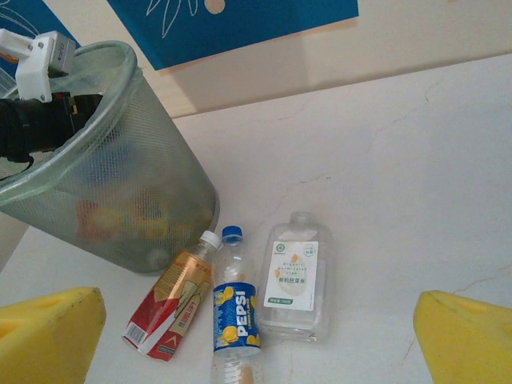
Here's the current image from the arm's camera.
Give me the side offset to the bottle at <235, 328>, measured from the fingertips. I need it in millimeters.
left: 25mm
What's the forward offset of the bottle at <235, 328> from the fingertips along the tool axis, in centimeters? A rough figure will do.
19cm
